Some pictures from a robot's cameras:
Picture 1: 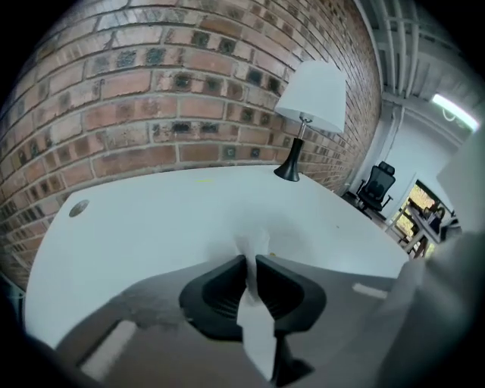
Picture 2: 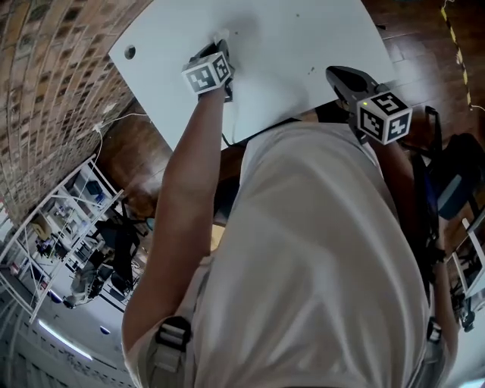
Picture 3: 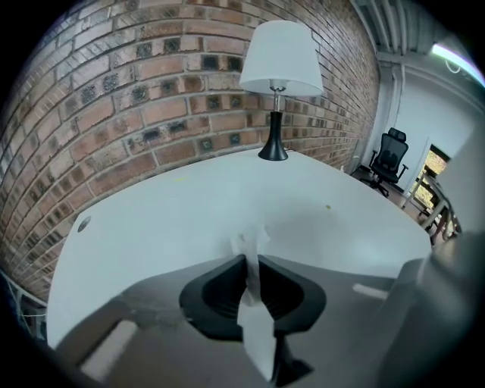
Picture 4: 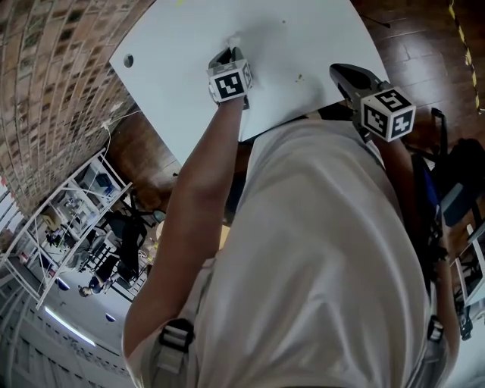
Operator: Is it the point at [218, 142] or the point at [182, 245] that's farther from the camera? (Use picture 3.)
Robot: point at [218, 142]
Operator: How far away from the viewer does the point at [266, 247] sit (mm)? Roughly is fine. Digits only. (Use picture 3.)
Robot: 130
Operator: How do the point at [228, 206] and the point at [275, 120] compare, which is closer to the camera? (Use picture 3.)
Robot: point at [228, 206]
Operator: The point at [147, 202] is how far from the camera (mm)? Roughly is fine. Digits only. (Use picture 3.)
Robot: 199
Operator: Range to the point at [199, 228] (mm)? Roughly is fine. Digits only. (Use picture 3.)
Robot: 152
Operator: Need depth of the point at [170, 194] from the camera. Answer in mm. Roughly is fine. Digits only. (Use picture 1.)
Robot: 207
